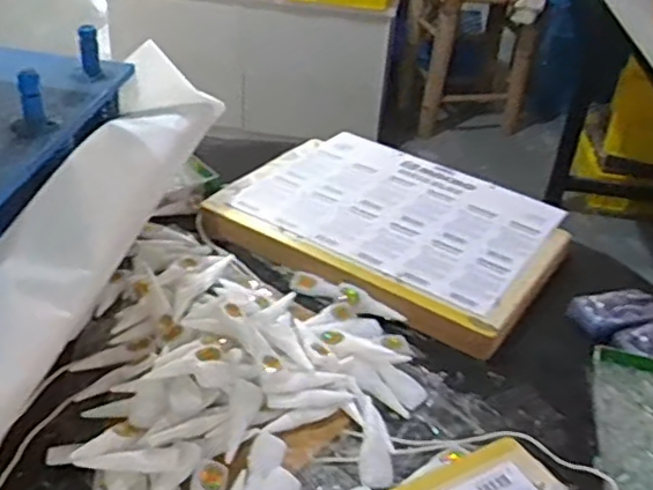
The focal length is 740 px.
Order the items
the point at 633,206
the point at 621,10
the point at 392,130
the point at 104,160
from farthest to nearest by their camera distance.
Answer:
the point at 392,130 > the point at 633,206 > the point at 621,10 > the point at 104,160

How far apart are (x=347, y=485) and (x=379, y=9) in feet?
6.79

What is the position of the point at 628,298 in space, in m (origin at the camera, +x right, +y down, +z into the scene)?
(0.357, 0.064, 0.888)

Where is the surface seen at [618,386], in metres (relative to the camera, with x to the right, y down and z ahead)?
(0.307, 0.149, 0.789)

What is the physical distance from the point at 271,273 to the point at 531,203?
1.233 ft

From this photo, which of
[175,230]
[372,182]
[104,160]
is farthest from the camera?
[372,182]

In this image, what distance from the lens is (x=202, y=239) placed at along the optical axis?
95.4cm

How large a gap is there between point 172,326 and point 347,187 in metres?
0.36

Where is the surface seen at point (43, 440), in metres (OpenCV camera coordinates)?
(-0.258, 0.178, 0.667)

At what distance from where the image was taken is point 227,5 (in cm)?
260.3

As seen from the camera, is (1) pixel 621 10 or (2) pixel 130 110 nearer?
(2) pixel 130 110

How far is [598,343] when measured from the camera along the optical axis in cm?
84.7

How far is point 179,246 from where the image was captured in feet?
3.01

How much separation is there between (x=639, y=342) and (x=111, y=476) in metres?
0.58

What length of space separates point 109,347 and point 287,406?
0.20 meters

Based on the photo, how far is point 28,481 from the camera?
24.76 inches

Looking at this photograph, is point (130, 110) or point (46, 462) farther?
point (130, 110)

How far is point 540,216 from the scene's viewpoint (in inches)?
39.83

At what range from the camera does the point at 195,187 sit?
3.361ft

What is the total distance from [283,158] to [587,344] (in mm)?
493

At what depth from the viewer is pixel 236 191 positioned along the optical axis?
98.9 cm

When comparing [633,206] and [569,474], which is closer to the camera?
[569,474]

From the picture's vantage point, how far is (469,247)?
3.088 feet
